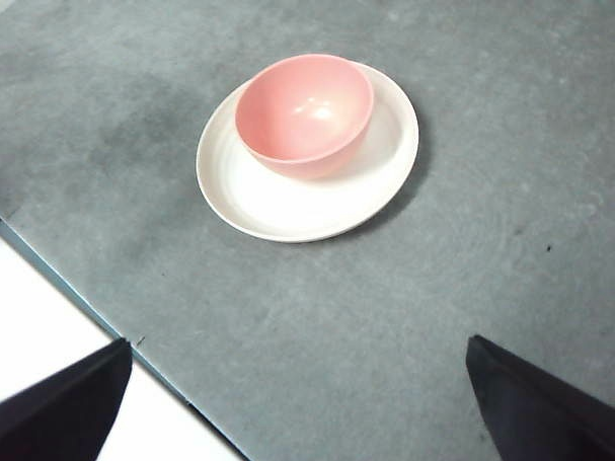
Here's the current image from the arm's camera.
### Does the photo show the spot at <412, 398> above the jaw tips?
no

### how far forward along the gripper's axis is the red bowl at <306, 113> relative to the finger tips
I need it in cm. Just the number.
34.7

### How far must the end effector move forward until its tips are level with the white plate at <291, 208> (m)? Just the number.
0.282

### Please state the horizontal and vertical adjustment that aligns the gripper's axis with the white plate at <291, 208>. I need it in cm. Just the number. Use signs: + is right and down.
-0.7, 4.6

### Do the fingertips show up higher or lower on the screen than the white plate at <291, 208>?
lower

